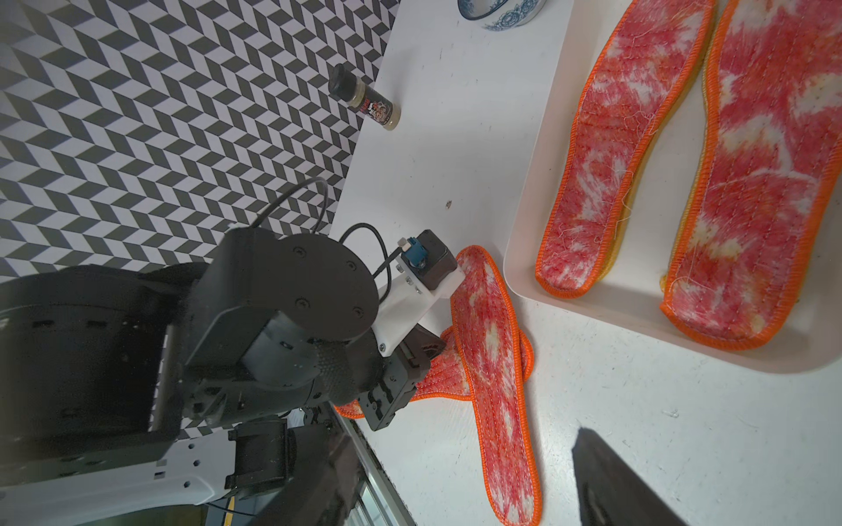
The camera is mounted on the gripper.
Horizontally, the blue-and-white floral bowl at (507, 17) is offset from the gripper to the right.
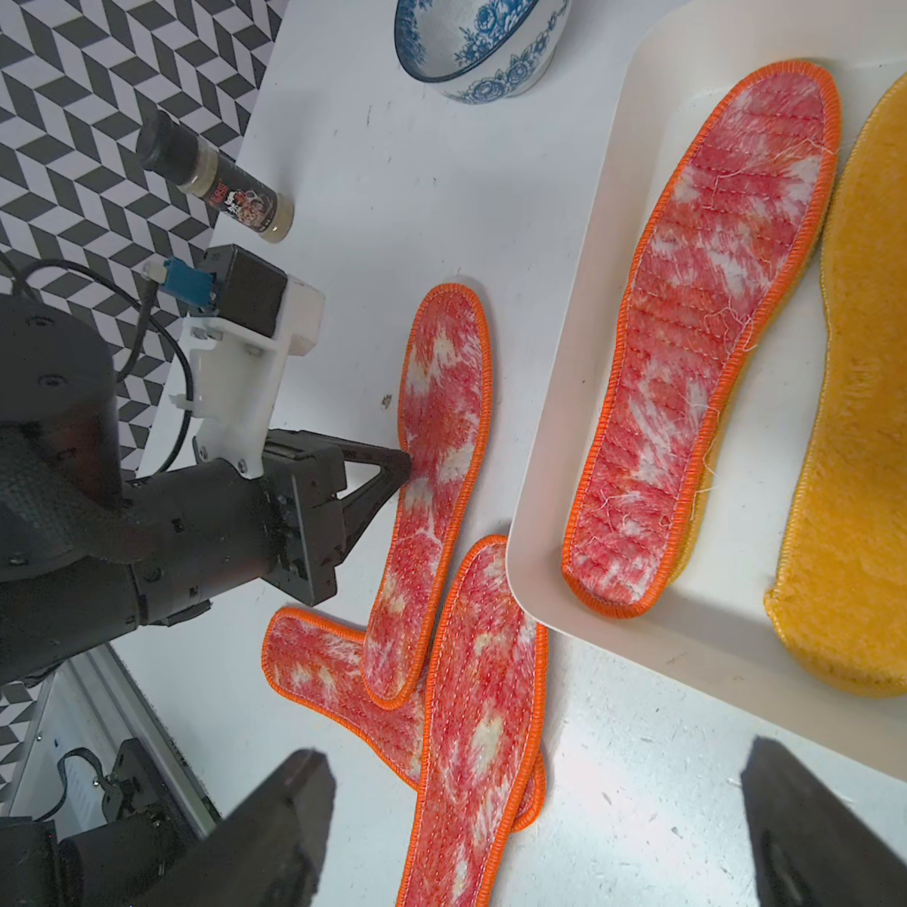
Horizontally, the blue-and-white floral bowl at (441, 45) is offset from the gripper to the left.
